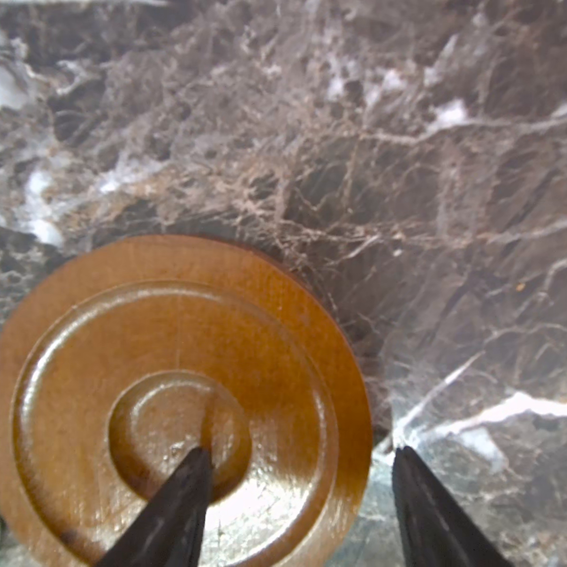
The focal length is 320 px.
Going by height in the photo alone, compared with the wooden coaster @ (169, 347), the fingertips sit lower.
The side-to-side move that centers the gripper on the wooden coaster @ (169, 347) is 3.4 centimetres to the left.
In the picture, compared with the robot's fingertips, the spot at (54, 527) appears lower.
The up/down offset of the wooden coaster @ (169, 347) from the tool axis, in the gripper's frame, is 3.5 centimetres up.
